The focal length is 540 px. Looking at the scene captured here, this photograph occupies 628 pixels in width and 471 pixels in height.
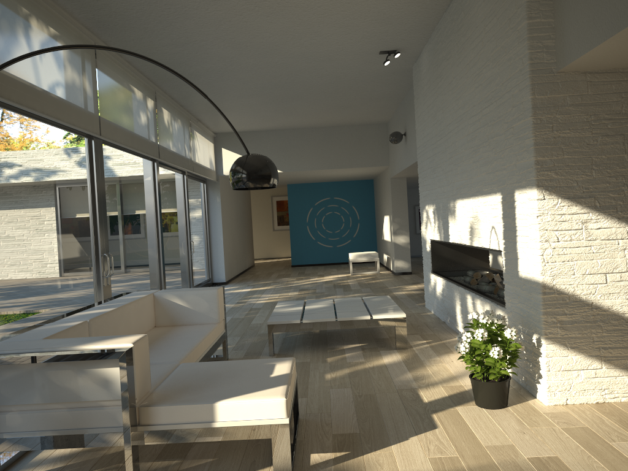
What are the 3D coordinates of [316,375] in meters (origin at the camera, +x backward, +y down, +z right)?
(-4.11, 1.11, 0.02)

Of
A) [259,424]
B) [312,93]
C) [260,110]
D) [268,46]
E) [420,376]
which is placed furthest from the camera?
[260,110]

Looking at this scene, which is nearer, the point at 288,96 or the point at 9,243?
the point at 9,243

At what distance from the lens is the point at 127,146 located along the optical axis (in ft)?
19.3

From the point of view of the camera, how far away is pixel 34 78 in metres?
4.03

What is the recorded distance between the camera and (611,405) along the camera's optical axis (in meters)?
3.16

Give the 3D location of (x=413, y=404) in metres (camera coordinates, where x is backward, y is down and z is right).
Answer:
(-3.36, 1.09, 0.61)

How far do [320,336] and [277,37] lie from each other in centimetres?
306

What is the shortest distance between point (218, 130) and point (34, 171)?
6741mm

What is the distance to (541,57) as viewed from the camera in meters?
3.18

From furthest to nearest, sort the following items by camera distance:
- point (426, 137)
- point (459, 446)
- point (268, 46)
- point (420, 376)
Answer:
1. point (426, 137)
2. point (268, 46)
3. point (420, 376)
4. point (459, 446)

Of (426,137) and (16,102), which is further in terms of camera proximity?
(426,137)

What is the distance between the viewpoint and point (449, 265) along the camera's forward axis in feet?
21.0

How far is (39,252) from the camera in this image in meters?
4.09

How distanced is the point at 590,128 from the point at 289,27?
3107 mm

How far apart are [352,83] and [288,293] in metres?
3.58

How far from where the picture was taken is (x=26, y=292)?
12.7 ft

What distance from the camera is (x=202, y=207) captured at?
10.6 meters

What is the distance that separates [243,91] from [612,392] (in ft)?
19.6

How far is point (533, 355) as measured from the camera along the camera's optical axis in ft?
11.0

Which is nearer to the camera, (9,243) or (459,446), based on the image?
(459,446)

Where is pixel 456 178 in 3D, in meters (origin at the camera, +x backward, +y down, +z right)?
(-4.99, -0.46, 1.31)

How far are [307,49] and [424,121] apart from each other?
1.58 meters
